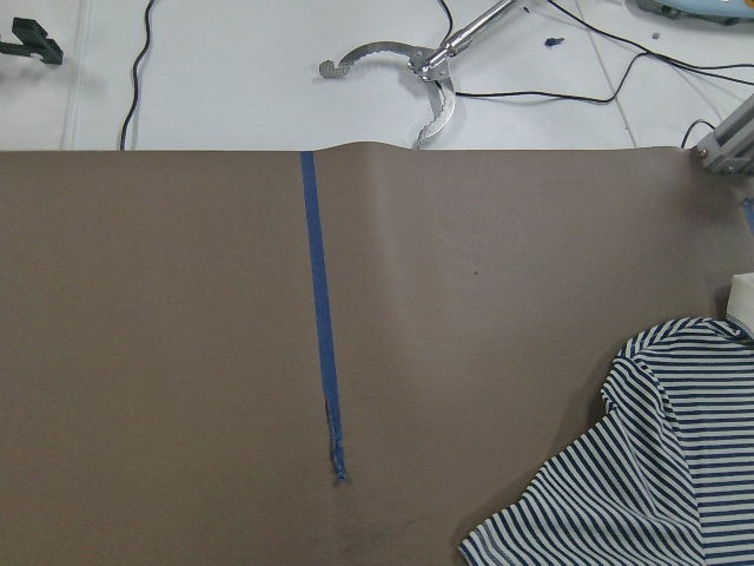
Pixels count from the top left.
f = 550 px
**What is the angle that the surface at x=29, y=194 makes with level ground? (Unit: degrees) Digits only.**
0

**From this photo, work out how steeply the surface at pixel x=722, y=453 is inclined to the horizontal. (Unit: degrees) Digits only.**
2

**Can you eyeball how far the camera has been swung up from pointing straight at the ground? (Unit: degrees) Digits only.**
26

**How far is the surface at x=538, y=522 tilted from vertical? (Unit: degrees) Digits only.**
63

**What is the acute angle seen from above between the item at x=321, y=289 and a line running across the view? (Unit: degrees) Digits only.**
82

